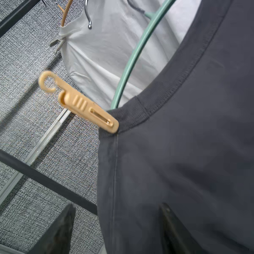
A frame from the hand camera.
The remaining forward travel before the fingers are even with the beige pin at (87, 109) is 28 mm.
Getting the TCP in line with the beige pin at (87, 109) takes 17 mm left and 56 mm up.
